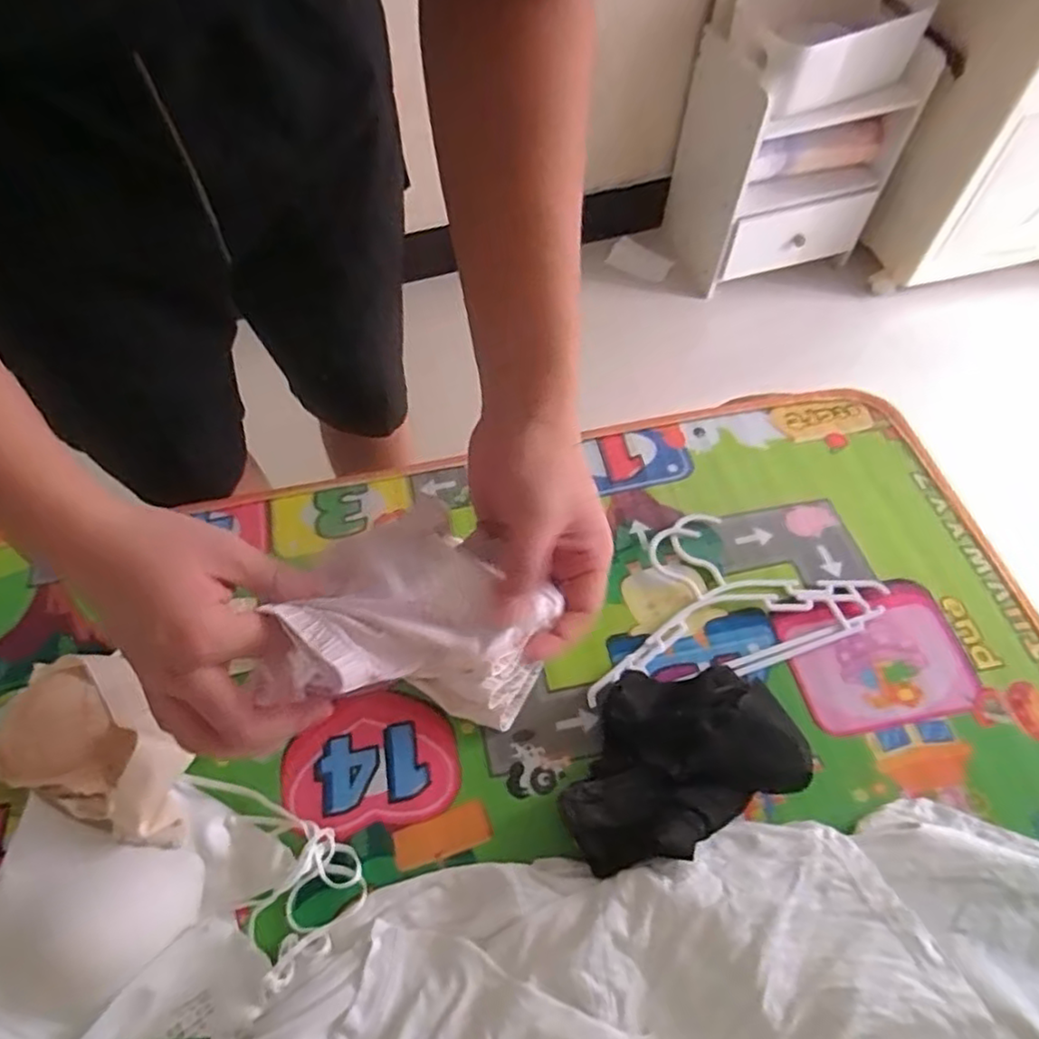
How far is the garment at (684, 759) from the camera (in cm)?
52.6
